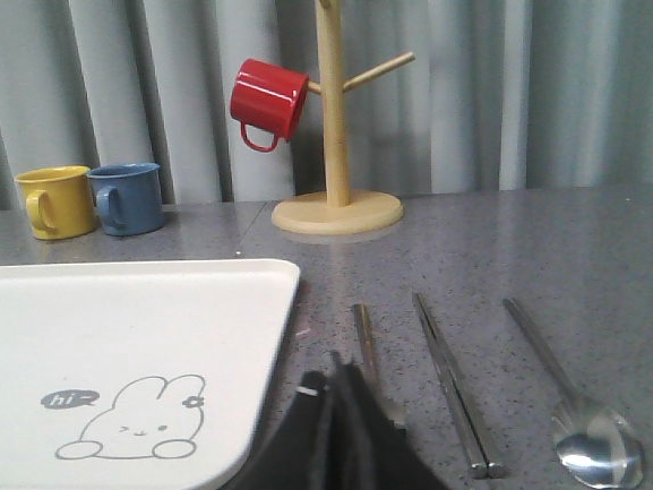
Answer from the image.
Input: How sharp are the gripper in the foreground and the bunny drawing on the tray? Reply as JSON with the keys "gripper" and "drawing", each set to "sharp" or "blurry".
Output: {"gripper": "blurry", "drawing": "sharp"}
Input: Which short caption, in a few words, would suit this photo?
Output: Mugs, tray and utensils on a table
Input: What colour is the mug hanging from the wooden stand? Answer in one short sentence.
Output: The hanging mug is red.
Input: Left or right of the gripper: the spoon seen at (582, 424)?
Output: Right
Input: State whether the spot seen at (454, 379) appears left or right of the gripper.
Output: Right
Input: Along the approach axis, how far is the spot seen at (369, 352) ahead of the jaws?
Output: 20.3 centimeters
